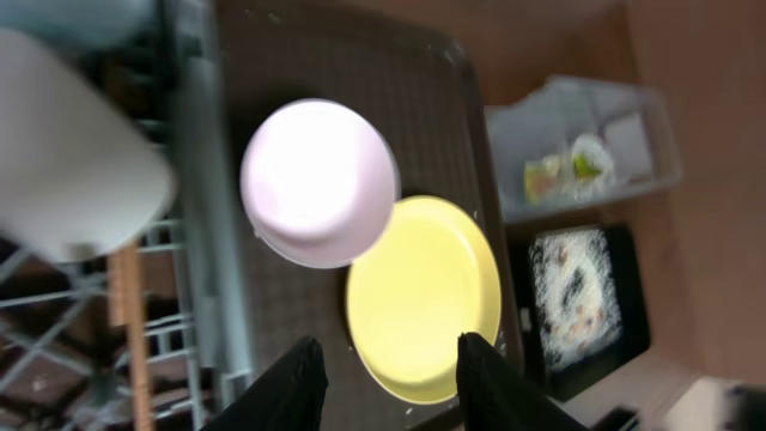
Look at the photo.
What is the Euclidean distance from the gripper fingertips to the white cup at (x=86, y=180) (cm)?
16.1 centimeters
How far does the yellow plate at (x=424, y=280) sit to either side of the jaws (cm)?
3.8 centimeters to the right
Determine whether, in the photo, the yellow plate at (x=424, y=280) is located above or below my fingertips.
above
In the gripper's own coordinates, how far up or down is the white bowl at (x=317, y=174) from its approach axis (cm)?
3.9 centimeters down
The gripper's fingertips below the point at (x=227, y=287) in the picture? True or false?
true
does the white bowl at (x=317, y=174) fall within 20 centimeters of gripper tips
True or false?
false
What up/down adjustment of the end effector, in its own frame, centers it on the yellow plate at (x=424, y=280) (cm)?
15.0 centimeters down
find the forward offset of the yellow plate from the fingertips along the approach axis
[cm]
24.1 centimeters
